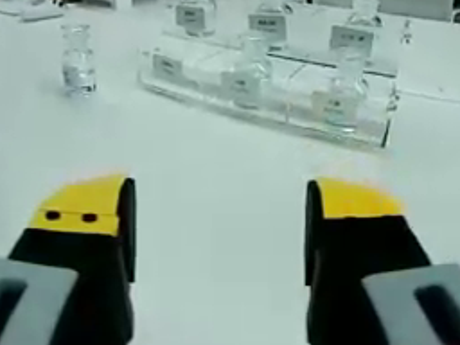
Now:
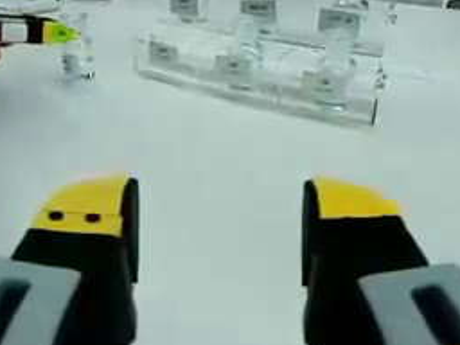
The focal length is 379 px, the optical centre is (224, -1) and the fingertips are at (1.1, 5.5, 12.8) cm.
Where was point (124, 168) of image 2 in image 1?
[122, 170]
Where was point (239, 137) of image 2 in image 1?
[246, 158]
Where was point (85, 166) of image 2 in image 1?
[83, 171]
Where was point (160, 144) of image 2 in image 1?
[164, 160]
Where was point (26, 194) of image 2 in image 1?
[22, 210]
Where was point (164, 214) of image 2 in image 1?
[166, 236]
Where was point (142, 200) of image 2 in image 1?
[139, 201]
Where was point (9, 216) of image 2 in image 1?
[4, 232]
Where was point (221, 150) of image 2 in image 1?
[227, 171]
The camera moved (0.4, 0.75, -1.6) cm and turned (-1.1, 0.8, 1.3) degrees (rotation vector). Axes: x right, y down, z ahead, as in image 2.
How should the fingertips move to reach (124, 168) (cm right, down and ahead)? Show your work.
Same point in image 1: (122, 170)
Lens distortion: too large to triangulate
Depth ≈ 30.0 cm
Right of the camera ≈ -8.7 cm
Down from the camera ≈ 14.8 cm
Offset = (right, down, depth) - fingertips = (-8.7, 14.8, 30.0) - (1.1, 5.5, 12.8) = (-9.8, 9.3, 17.2) cm
Between the fingers? no
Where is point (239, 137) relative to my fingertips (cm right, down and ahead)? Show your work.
Same point in image 1: (246, 158)
Lens distortion: too large to triangulate
Depth ≈ 36.0 cm
Right of the camera ≈ 1.5 cm
Down from the camera ≈ 13.8 cm
Offset = (right, down, depth) - fingertips = (1.5, 13.8, 36.0) - (1.1, 5.5, 12.8) = (0.4, 8.3, 23.2) cm
Between the fingers? no
